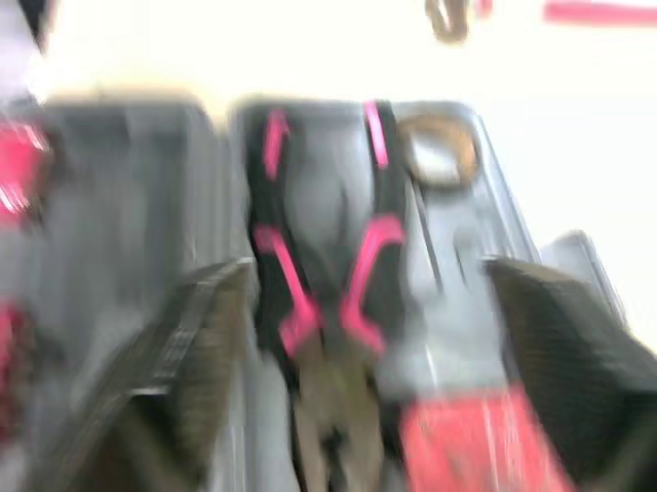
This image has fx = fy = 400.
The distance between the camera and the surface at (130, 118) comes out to 6.7 in.
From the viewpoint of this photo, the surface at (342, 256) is 6.4 in away.
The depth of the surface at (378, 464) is 4.9 in.
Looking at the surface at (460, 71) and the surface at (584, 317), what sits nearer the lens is the surface at (584, 317).
